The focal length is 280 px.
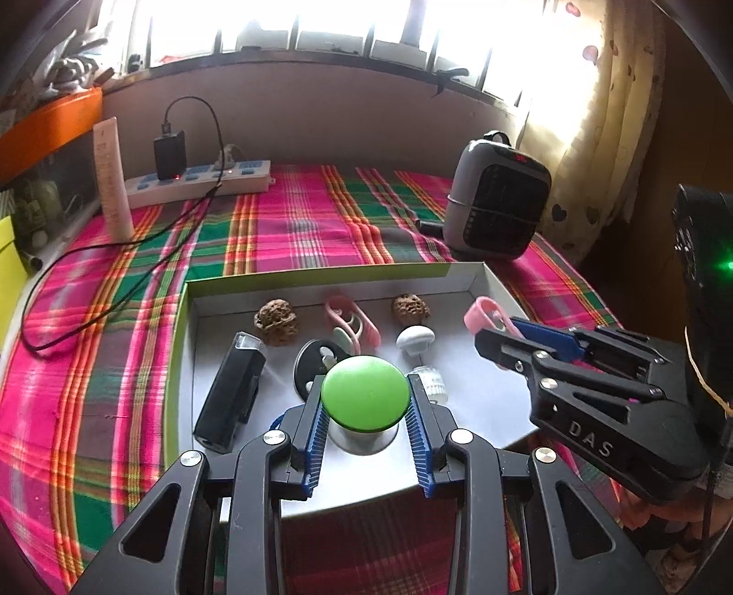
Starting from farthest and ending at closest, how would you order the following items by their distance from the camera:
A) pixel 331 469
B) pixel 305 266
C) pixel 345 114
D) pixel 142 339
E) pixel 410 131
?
1. pixel 410 131
2. pixel 345 114
3. pixel 305 266
4. pixel 142 339
5. pixel 331 469

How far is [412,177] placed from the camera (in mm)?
483

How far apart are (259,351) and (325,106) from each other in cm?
47.3

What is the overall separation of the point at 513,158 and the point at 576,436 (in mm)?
260

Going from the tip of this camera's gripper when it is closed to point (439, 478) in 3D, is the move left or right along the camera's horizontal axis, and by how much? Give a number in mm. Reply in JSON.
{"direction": "right", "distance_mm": 20}

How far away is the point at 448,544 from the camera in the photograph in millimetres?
109

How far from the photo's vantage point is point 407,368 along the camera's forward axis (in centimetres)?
18.6

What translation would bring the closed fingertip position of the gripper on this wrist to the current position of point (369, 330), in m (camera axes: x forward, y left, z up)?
(0.055, -0.002, 0.022)

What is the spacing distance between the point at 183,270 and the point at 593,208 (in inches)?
36.94

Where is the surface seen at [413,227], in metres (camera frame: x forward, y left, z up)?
(0.333, -0.058, 0.102)

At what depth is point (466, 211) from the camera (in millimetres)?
264

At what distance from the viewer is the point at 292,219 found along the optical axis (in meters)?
0.298

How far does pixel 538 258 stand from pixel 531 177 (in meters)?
0.160

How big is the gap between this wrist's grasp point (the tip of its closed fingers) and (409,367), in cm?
6.4

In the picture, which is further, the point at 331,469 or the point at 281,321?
the point at 281,321

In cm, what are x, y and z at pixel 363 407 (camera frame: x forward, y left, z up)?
(9.5, 0.1, -3.4)

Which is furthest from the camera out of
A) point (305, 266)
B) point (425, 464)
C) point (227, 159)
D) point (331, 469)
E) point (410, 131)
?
point (410, 131)

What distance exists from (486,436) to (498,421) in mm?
16

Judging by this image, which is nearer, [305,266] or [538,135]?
[305,266]

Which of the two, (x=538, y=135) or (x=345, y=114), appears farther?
(x=538, y=135)

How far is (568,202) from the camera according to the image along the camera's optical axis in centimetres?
57.7

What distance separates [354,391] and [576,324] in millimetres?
296

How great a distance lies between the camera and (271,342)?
164mm

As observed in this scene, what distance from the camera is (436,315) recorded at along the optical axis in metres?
0.226

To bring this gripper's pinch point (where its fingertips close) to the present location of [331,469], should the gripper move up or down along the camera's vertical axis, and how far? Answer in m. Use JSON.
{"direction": "down", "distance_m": 0.049}

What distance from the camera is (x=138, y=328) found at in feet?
0.538

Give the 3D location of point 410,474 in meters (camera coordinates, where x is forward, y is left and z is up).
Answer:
(0.136, -0.024, -0.090)
